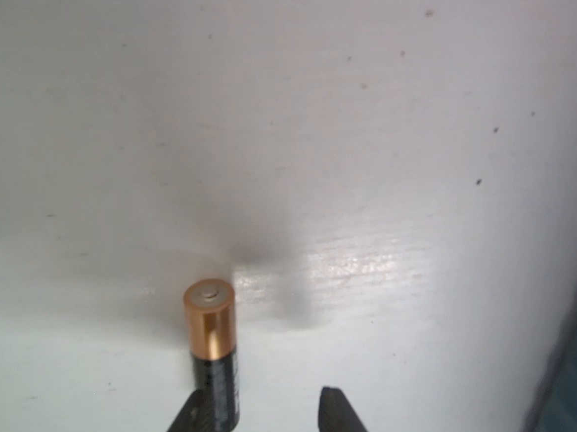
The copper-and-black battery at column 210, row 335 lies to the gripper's left.
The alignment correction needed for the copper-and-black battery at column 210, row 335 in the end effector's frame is 1.7 centimeters to the left and 2.0 centimeters up.
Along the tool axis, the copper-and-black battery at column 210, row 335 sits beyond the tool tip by 0.5 centimeters.
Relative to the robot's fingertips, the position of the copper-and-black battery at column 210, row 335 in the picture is higher.
